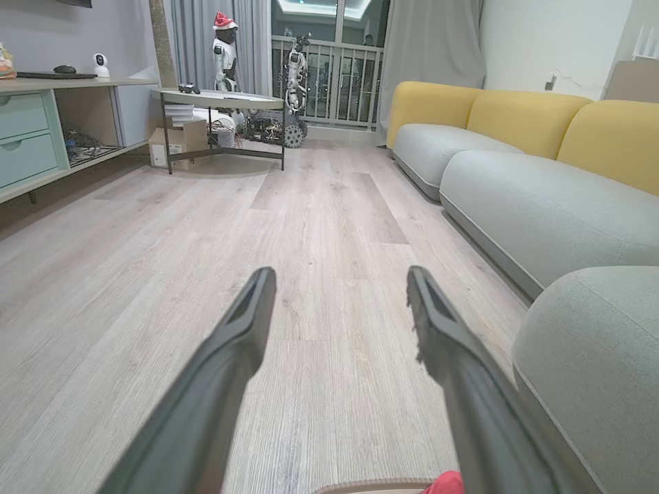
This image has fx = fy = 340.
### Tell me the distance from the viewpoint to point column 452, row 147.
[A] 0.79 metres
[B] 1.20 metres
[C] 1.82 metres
[C]

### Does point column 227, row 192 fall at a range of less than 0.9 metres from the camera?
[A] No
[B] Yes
[A]

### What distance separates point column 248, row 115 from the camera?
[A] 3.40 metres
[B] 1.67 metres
[A]

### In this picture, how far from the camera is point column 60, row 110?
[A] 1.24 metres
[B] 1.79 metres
[B]

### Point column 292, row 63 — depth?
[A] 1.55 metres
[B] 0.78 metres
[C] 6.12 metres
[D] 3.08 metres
[D]

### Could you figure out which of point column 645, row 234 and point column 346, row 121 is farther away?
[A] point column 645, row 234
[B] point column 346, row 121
[B]

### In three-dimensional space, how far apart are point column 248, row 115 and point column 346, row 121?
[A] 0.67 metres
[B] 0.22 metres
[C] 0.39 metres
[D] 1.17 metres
[D]

